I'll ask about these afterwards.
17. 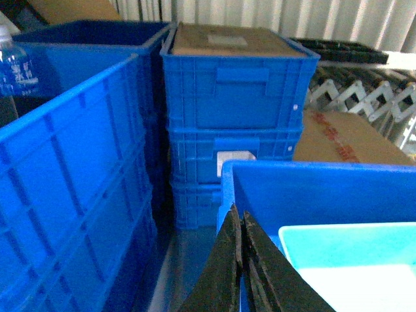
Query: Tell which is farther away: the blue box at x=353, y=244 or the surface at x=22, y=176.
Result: the blue box at x=353, y=244
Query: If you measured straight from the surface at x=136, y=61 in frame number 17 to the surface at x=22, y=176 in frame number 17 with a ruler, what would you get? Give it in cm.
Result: roughly 32.2 cm
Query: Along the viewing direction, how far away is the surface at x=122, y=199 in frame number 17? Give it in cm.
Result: roughly 48.7 cm
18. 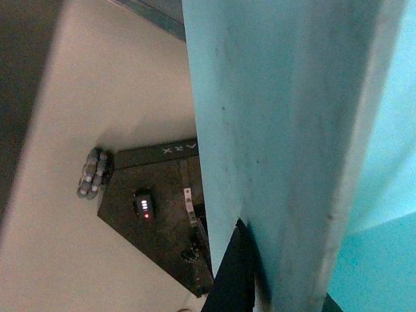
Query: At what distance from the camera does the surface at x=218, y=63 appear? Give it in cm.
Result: roughly 10.2 cm
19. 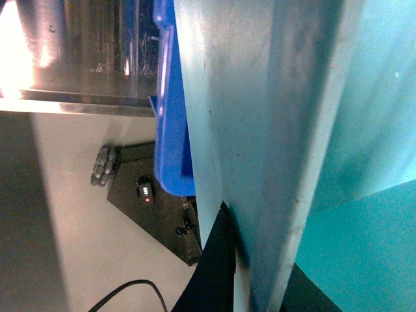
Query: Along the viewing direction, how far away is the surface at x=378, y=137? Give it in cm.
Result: roughly 20.0 cm
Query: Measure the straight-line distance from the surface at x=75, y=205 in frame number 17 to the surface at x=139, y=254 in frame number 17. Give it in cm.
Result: roughly 31.4 cm
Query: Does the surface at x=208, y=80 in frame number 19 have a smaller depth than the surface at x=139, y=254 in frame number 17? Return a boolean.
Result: true
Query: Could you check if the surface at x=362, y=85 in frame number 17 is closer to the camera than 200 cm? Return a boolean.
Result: true
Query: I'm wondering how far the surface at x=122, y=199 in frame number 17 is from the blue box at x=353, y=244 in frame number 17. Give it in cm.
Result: roughly 40.5 cm
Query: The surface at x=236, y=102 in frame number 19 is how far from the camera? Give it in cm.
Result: roughly 8.1 cm
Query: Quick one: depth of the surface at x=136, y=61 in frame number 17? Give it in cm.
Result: roughly 49.9 cm
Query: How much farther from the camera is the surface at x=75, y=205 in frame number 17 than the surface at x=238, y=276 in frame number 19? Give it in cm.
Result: 24.7 cm
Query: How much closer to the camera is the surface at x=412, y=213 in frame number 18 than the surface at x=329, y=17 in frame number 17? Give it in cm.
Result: 118.8 cm
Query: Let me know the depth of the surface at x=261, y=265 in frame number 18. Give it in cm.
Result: roughly 7.9 cm
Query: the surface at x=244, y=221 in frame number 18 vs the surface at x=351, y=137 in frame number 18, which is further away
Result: the surface at x=244, y=221 in frame number 18
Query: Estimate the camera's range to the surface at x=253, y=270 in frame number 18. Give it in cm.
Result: roughly 7.9 cm
